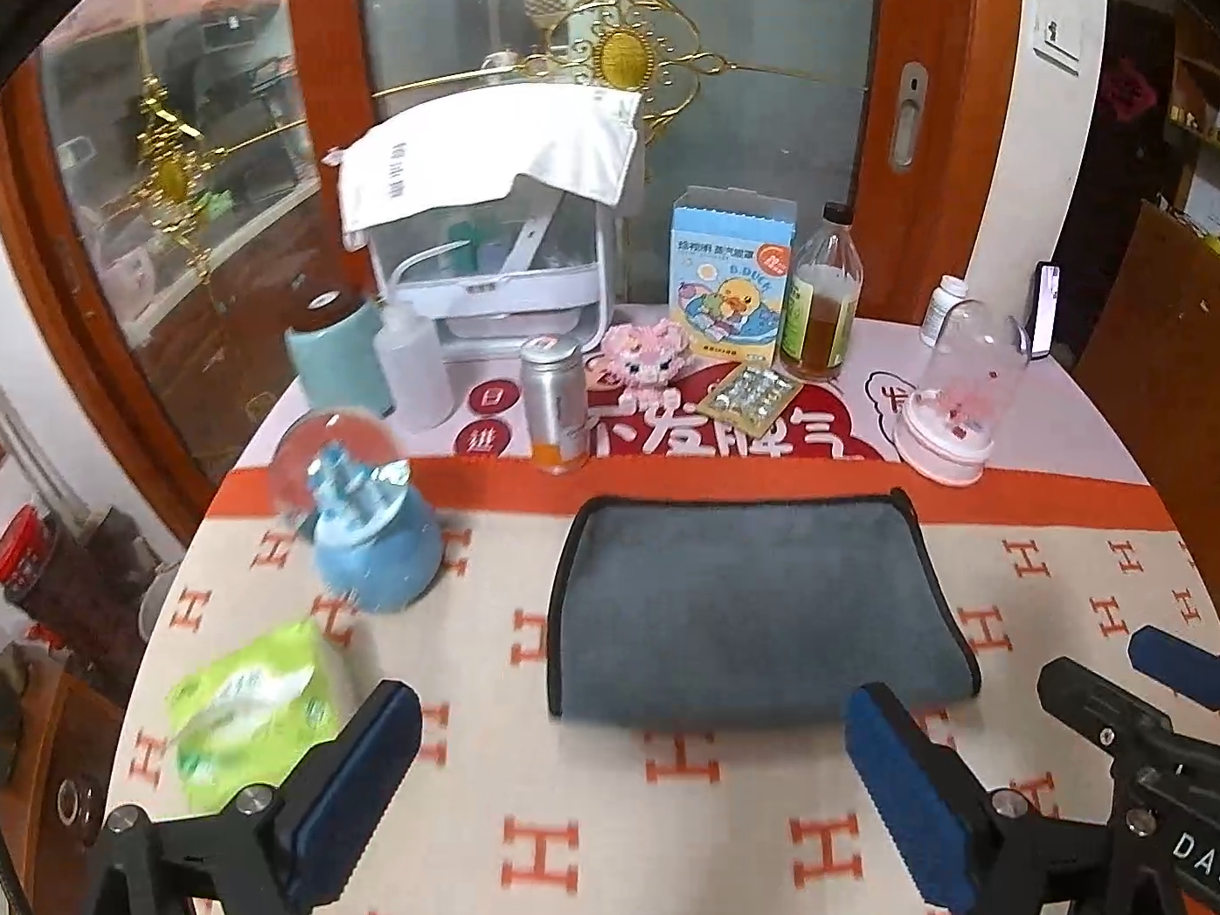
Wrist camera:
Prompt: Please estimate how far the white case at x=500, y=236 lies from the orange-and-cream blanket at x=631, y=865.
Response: 55.5 cm.

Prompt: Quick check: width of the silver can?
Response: 5.0 cm.

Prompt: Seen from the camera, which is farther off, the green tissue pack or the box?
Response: The box.

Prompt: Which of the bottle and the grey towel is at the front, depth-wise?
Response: The grey towel.

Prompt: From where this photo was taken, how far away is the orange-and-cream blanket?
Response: 27.3 cm.

